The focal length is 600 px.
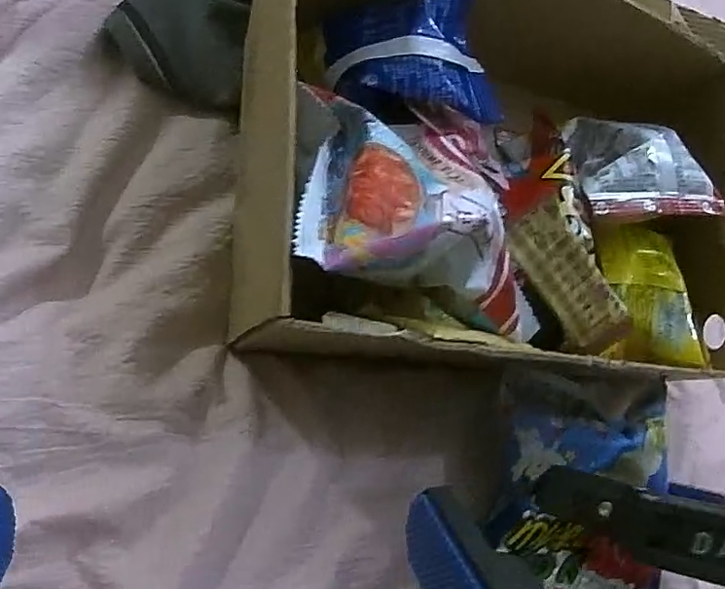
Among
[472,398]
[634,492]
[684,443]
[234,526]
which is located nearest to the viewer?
[634,492]

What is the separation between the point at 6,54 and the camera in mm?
283

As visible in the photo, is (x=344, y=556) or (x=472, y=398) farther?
(x=472, y=398)

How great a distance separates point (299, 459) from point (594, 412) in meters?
0.12

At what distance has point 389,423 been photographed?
255 mm

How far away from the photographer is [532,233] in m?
0.25

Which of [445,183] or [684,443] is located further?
[684,443]

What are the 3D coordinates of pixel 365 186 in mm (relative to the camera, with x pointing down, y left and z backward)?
(-35, -2, -193)

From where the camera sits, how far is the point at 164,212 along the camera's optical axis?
0.877ft

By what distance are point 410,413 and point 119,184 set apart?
172 millimetres

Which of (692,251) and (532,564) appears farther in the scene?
(692,251)

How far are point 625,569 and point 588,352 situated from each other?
0.308 feet

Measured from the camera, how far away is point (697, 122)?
331mm

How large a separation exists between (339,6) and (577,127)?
0.14m

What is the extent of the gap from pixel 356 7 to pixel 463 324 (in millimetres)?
169

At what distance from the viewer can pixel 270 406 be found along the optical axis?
0.24 metres

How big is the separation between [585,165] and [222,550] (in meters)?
0.24

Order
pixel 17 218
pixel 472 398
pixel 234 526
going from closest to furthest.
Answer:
1. pixel 234 526
2. pixel 17 218
3. pixel 472 398

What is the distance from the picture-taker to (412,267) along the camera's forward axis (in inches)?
7.75

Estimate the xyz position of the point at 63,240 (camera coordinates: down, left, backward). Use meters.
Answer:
(-0.025, 0.130, -0.240)

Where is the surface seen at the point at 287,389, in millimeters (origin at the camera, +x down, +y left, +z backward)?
(39, 31, -245)

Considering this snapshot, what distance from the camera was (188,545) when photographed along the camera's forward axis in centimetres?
19.6

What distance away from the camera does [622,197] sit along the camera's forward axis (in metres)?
0.27
